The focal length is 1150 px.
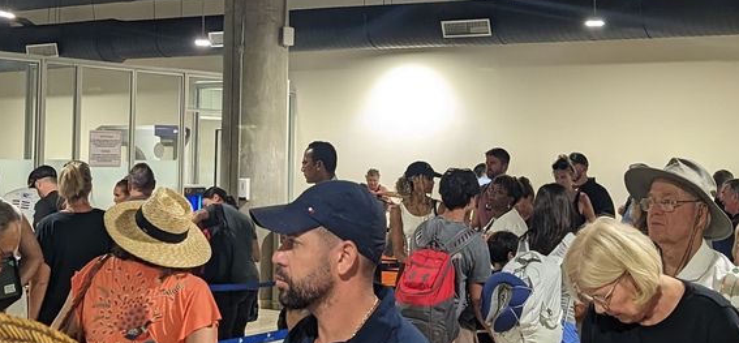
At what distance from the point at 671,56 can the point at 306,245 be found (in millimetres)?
13860

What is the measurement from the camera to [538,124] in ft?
54.8

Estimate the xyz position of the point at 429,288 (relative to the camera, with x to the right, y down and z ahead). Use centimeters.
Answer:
(30, 59, 579)

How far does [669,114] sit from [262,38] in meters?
6.06

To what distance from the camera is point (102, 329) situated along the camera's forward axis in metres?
3.91

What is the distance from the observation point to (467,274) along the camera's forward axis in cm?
623

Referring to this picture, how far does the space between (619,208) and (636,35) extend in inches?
133

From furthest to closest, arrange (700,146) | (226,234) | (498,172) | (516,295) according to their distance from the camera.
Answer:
(700,146), (498,172), (226,234), (516,295)

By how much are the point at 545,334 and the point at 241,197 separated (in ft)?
23.1

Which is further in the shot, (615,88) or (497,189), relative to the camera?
(615,88)

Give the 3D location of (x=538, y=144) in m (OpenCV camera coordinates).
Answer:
(2.45, -0.40, 16.66)

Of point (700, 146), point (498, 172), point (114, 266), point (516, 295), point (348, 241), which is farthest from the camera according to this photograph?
point (700, 146)

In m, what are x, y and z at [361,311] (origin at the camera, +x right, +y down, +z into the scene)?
(-0.02, 0.30, 2.53)

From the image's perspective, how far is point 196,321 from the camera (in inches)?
151

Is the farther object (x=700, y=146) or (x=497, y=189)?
(x=700, y=146)

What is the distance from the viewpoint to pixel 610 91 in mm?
16127

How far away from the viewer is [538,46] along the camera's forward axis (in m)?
16.8

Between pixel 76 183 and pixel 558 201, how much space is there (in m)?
2.87

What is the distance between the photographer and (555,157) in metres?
16.5

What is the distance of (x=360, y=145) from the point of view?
60.0ft

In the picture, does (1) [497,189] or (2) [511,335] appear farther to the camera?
(1) [497,189]

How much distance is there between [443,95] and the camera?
17579 millimetres

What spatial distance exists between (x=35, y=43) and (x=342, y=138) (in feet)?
17.1
